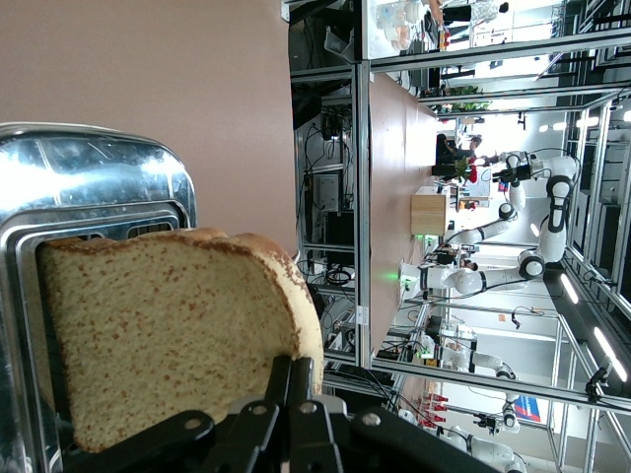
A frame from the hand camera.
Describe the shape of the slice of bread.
It is a flat slice with a rounded, curved edge at one end.
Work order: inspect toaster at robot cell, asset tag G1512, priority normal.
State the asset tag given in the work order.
G1512
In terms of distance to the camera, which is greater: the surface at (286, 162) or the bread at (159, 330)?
The surface at (286, 162) is farther.
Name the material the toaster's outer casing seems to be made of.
Shiny metal
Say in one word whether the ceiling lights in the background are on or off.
On
